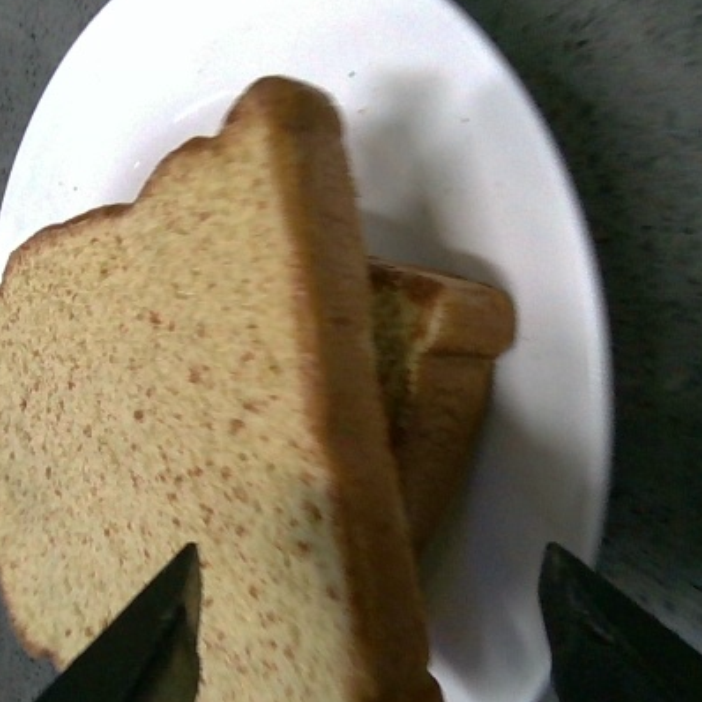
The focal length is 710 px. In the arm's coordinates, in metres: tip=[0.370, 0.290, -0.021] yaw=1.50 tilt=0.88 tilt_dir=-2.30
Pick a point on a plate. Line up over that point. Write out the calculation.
Plate: pixel (464, 187)
Spot straight below the gripper: (403, 547)
Gap right in the image ≈ -0.005 m (measured parallel to the ground, though from here the point appears right of the landing spot)
Gap up in the image ≈ 0.062 m
Image right, in the arm's axes = (cos(yaw), sin(yaw)) = (cos(1.50), sin(1.50)) = (0.071, 0.997)
Image up, in the arm's axes = (-sin(yaw), cos(yaw)) = (-0.997, 0.071)
Move = gap right × image right + gap up × image up = -0.005 × (0.071, 0.997) + 0.062 × (-0.997, 0.071) = (-0.062, -0.001) m
New position = tip + move = (0.370, 0.290) + (-0.062, -0.001) = (0.308, 0.289) m
Length of the move = √((-0.062)² + (-0.001)²) = 0.062 m
Lined up already (within 0.02 m)? 0.062 ≥ 0.02, so no
